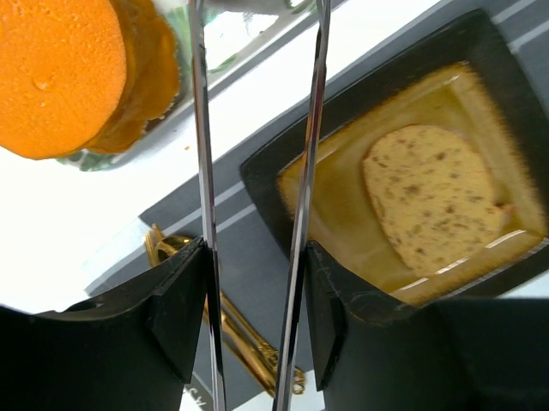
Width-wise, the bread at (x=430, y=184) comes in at 77 mm.
